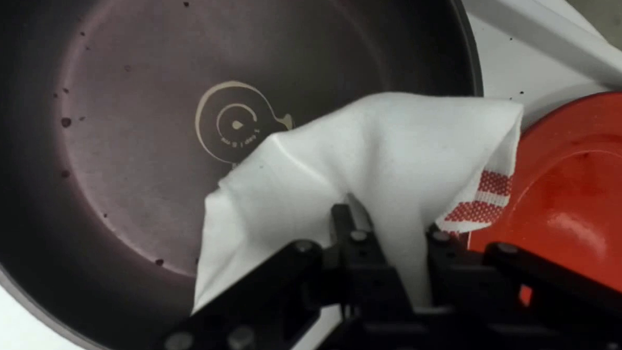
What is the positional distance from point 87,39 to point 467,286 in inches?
10.50

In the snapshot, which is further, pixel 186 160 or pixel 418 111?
pixel 186 160

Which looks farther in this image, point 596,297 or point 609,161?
point 609,161

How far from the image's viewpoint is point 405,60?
0.280m

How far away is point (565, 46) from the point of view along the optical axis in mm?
305

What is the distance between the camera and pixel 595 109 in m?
0.314

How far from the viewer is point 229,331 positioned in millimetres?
85

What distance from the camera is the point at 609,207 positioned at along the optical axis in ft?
1.157

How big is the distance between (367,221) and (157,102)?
0.188 meters

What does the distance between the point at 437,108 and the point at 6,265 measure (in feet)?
0.780

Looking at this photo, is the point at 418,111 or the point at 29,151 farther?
the point at 29,151

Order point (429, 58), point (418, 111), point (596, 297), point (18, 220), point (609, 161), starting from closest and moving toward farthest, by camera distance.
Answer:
1. point (596, 297)
2. point (418, 111)
3. point (18, 220)
4. point (429, 58)
5. point (609, 161)

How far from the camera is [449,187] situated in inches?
5.51

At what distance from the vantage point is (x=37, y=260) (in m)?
0.226

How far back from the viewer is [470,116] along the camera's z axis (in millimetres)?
149

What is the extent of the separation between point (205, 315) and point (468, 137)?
11.2 cm

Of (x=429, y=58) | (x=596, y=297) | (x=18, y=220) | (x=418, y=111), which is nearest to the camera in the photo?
(x=596, y=297)

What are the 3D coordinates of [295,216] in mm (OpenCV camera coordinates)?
(-7, 17, 158)

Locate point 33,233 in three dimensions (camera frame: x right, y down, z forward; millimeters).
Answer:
(-170, 36, 232)

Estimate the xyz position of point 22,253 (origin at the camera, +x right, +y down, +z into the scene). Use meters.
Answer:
(-0.168, 0.046, 0.220)

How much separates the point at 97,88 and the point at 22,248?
0.360 ft

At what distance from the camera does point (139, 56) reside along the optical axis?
0.258 m

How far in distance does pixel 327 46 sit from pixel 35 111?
199 millimetres
